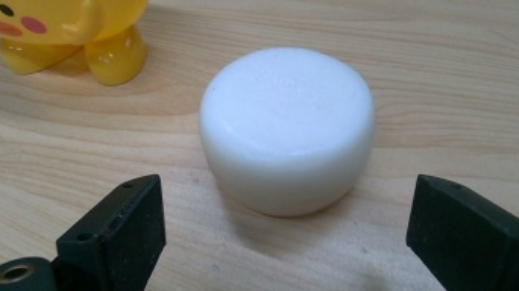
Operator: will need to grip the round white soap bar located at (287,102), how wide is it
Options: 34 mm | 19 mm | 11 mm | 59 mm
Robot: 59 mm
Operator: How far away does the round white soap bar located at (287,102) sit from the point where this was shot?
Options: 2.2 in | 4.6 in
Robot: 4.6 in
